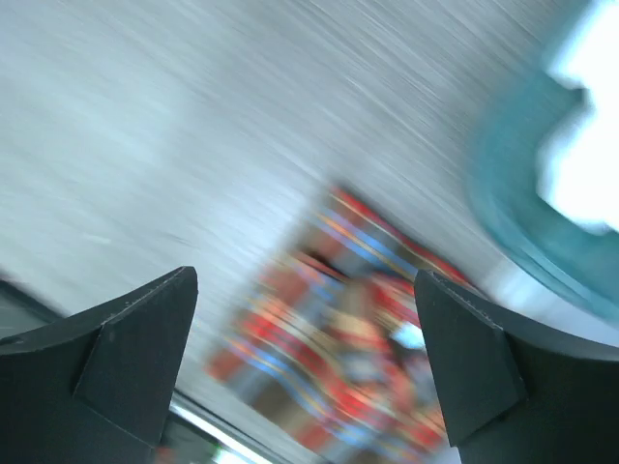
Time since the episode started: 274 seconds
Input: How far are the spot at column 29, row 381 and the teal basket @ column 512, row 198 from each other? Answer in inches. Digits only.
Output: 15.2
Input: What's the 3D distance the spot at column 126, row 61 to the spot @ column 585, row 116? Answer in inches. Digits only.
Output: 16.6
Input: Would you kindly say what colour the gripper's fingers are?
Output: The gripper's fingers are black.
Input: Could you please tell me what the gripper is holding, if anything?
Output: Nothing, it appears empty
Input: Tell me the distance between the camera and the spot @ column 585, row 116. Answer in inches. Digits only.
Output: 13.1
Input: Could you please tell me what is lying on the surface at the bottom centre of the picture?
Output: It is a crumpled plaid cloth.
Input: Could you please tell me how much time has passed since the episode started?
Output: 274 seconds have passed since the episode started.
